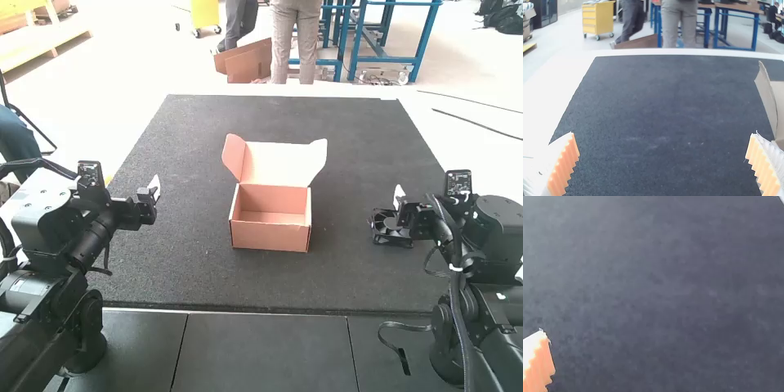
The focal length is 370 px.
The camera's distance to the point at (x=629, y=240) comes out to 62.4cm.
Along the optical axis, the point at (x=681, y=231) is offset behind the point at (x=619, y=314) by 21.8cm.
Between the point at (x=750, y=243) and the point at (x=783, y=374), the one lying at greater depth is the point at (x=750, y=243).
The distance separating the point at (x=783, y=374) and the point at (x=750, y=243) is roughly 32.8cm.
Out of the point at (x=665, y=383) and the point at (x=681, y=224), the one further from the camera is the point at (x=681, y=224).
